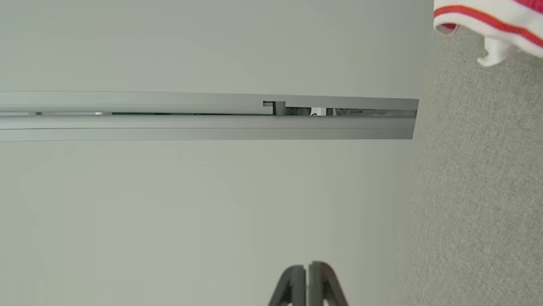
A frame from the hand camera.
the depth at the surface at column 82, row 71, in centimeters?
38.6 cm
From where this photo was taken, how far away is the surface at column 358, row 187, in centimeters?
43.4 cm
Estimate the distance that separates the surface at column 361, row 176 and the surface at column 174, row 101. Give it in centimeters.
20.1 cm
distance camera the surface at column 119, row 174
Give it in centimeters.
43.2 cm
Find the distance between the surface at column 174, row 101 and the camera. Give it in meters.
0.396 m
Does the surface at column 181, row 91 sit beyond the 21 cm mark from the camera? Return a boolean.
True
